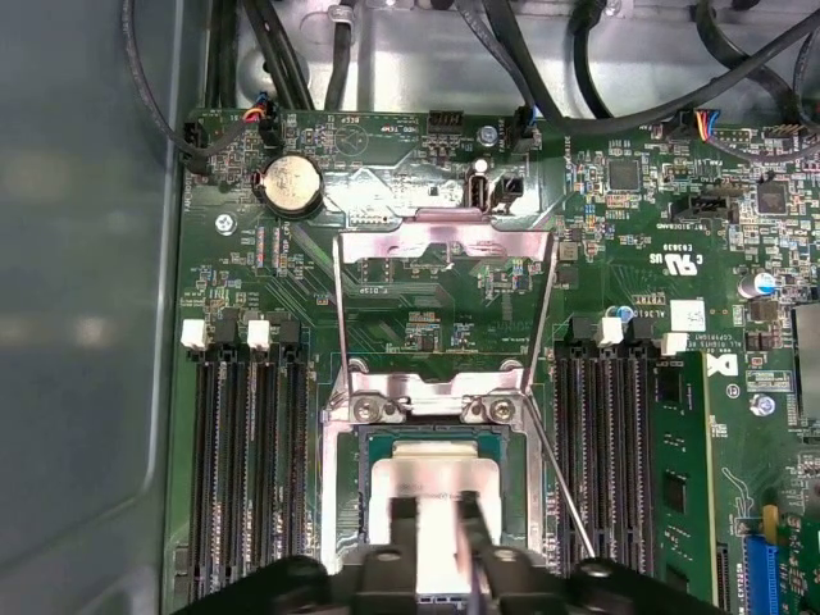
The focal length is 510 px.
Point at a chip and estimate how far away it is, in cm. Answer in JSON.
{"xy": [770, 191], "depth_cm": 19.3}
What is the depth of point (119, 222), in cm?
14.5
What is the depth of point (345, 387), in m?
0.174
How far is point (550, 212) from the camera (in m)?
0.188
